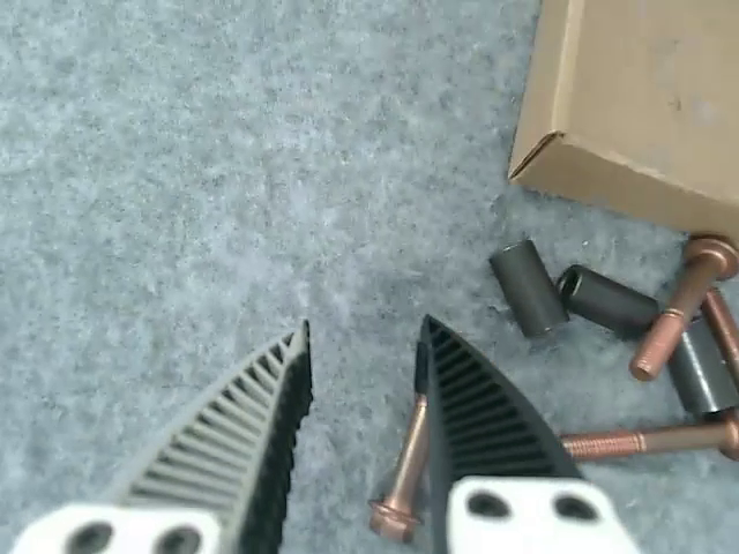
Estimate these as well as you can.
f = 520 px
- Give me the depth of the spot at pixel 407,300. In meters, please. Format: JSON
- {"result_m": 0.191}
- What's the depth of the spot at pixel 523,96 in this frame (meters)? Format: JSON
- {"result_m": 0.205}
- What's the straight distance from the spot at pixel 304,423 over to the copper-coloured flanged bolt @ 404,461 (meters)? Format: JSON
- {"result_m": 0.037}
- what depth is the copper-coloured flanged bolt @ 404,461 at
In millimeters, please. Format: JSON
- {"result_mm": 173}
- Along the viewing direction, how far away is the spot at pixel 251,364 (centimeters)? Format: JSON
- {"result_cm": 11.2}
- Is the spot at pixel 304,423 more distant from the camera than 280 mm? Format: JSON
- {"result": false}
